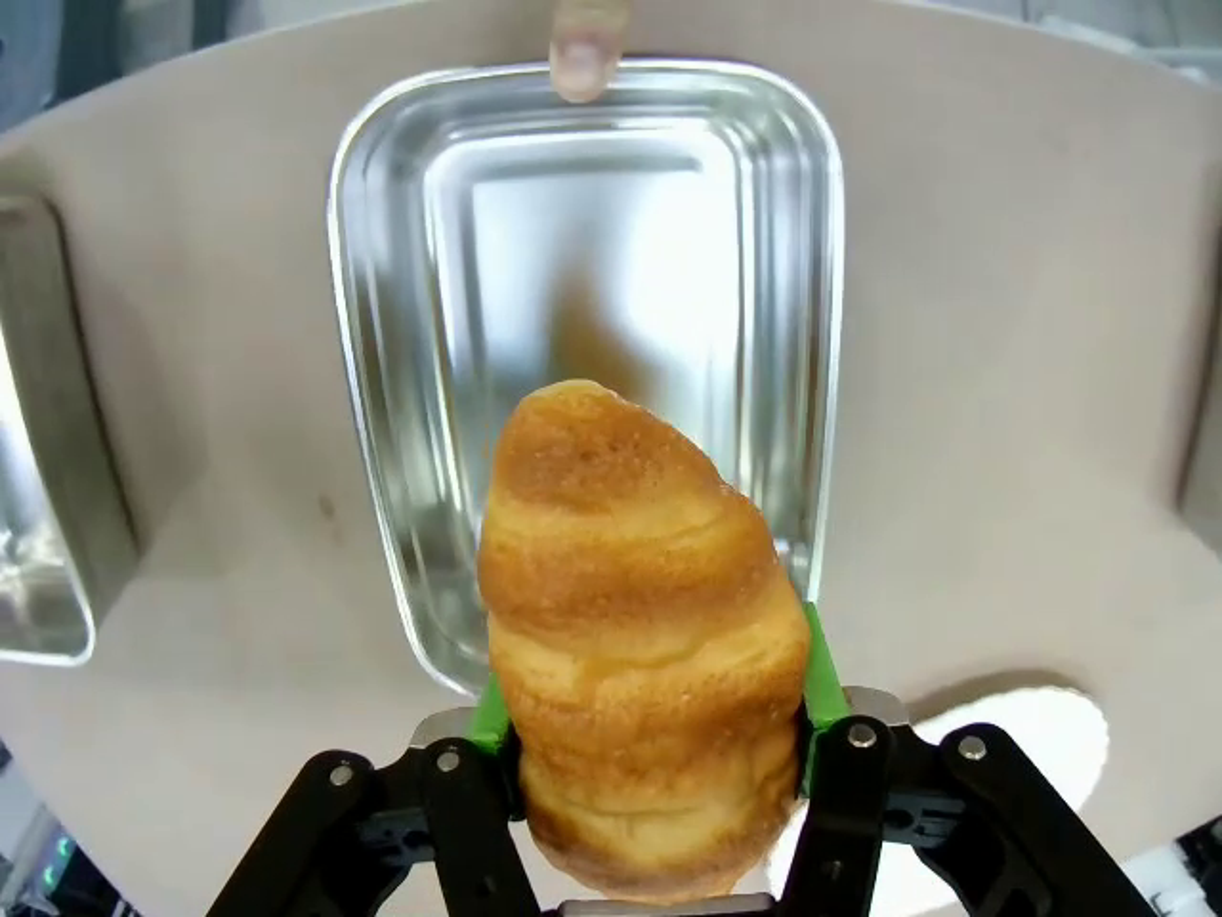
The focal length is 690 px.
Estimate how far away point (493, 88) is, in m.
0.148
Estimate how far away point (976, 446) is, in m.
0.249
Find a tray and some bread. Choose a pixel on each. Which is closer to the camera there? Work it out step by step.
Tray: pixel (642, 239), depth ~ 21.2 cm
Bread: pixel (652, 639), depth ~ 10.2 cm
Compare the depths: 10.2 < 21.2
Closer: bread
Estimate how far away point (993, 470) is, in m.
0.254
